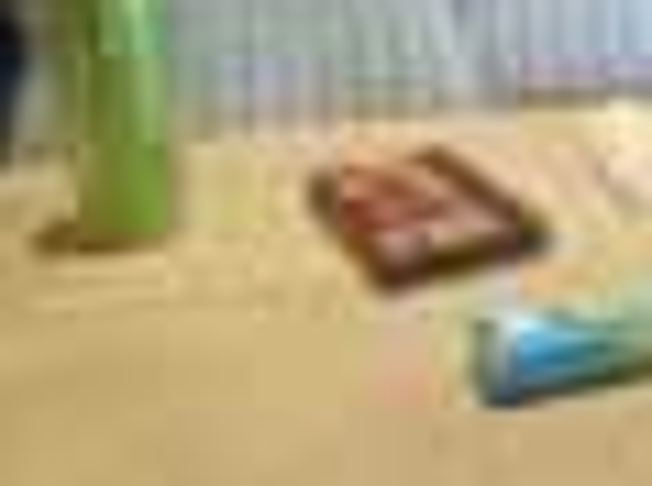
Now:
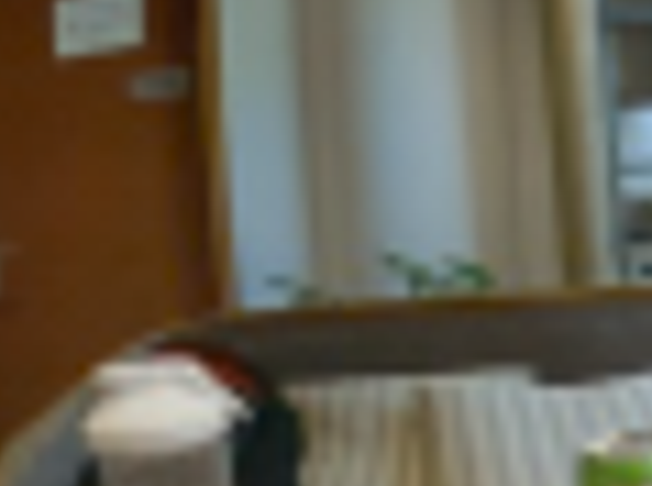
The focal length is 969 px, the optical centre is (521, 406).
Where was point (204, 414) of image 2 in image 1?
out of view
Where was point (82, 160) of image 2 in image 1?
out of view
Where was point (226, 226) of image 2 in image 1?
out of view
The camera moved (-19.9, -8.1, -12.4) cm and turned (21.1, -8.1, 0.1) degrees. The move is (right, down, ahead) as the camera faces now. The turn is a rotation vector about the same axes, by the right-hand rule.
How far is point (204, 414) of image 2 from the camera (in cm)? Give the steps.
In image 1: out of view, so can't triangulate
Depth ≈ 57.2 cm
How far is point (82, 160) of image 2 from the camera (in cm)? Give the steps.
In image 1: out of view, so can't triangulate
Depth ≈ 292.7 cm
